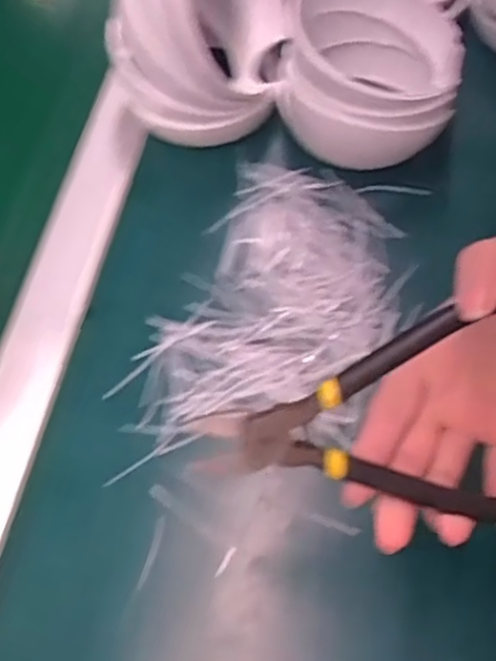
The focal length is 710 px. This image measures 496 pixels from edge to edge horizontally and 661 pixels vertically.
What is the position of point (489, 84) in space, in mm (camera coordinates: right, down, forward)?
(188, -192, 530)

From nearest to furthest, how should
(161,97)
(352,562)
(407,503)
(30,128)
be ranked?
1. (407,503)
2. (352,562)
3. (161,97)
4. (30,128)

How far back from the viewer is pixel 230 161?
19.72 inches

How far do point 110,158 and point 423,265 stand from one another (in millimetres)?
249

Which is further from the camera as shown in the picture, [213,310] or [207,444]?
[213,310]

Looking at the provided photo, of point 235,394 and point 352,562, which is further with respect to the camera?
point 235,394

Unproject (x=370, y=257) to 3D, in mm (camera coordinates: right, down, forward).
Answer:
(80, -48, 455)

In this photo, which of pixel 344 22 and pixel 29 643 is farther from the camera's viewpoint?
pixel 344 22

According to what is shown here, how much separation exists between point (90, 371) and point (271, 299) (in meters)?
0.118

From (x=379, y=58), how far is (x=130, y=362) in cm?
28.6

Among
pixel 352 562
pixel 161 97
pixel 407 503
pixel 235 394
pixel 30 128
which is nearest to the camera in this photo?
pixel 407 503

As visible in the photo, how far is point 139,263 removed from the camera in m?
0.464

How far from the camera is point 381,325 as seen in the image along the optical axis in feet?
1.413

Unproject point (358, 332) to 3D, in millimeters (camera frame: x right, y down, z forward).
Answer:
(67, 1, 428)

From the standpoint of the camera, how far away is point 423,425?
0.290m

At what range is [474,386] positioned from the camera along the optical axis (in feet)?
0.953

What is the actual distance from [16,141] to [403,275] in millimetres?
552

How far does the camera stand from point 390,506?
0.867ft

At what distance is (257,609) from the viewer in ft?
1.211

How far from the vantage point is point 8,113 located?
795 mm

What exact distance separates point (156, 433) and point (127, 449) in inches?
0.77

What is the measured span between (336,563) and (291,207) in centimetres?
22.8

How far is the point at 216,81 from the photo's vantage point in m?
0.448
